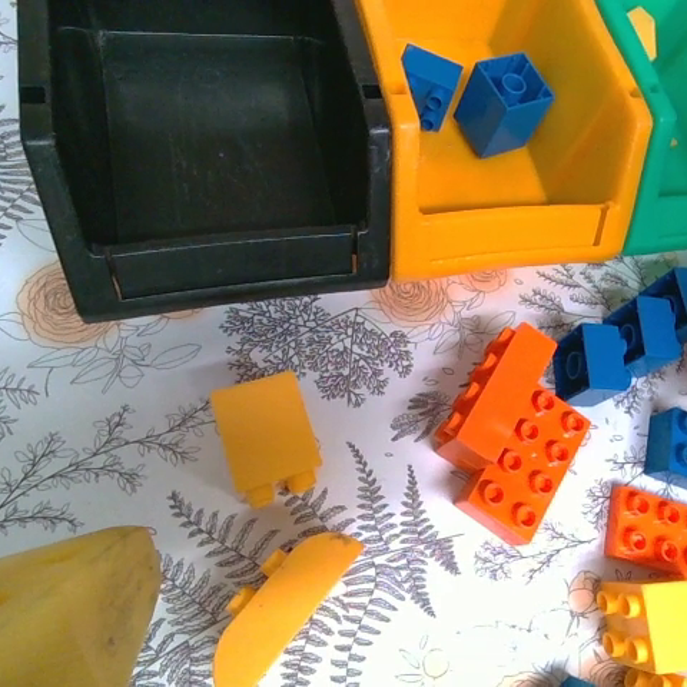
Input: If the yellow lego at column 261, row 415 were spun around to face directly away from the blue brick at column 505, row 103, which side of the picture would it be facing, left or right?
Output: left
Input: If this photo were flipped vertically, which side would the blue brick at column 505, row 103 be on, left or right?
Output: right
Input: Annotating this image, I draw a line starting at the yellow lego at column 261, row 415 and ending at the gripper. Does it head right or left?
Output: right
Input: Which direction in the camera image, left or right, would you advise sending the gripper so it ends up farther from the red-orange lego at column 657, row 533?
Output: left
Input: If you numbered the red-orange lego at column 657, row 533 and the orange brick at column 508, row 494 from left to right, which would get number 1: the orange brick at column 508, row 494 or the red-orange lego at column 657, row 533?
Output: the orange brick
